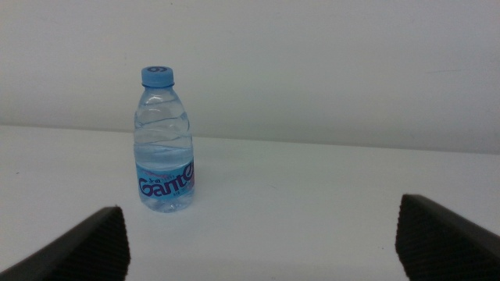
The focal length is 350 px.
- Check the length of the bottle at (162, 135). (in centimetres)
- Around 17.0 centimetres.
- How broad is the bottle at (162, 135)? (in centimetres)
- Around 6.4 centimetres.
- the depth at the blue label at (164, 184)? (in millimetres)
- Around 407 millimetres.
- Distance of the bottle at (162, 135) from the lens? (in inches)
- Around 15.3 inches.
